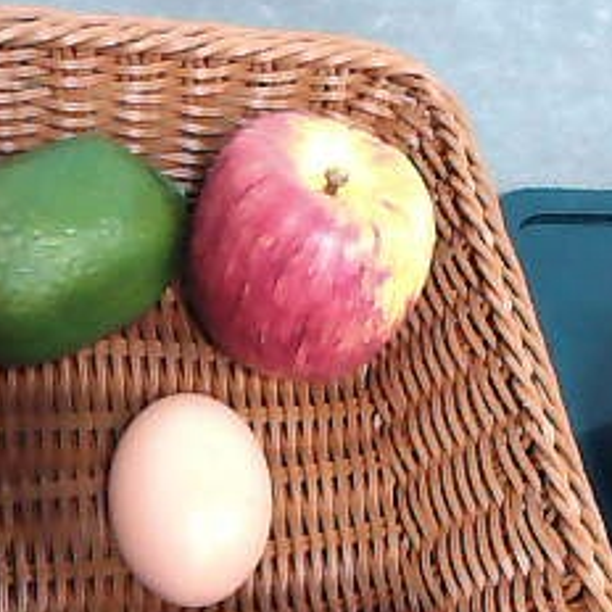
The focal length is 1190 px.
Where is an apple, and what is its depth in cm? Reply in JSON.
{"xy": [315, 217], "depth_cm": 32.6}
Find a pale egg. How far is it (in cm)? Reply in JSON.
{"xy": [185, 481], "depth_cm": 31.4}
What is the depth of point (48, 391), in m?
0.355
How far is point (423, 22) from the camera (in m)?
0.499
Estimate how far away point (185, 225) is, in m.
0.353
